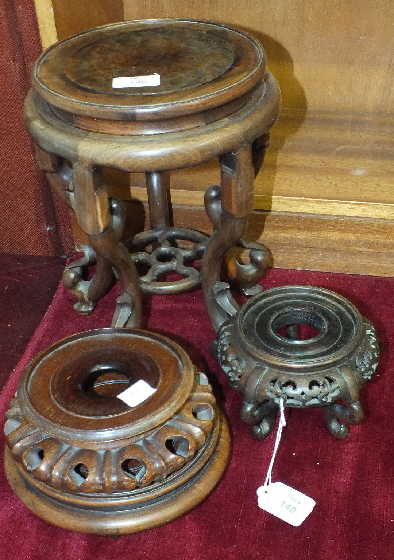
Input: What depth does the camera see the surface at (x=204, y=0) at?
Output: 1057 millimeters
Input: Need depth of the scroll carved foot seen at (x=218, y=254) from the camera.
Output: 832 millimeters
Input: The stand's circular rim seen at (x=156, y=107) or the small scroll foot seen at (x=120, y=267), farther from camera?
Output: the small scroll foot
